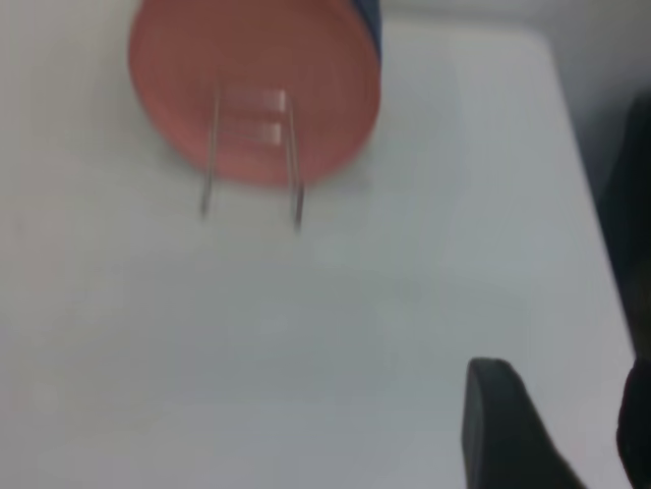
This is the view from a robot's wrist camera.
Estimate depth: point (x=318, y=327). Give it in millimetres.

500 millimeters

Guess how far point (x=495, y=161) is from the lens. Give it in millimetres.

620 millimeters

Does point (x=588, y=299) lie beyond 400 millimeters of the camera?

yes

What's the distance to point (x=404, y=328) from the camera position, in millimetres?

506 millimeters

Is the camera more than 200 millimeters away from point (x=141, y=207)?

yes

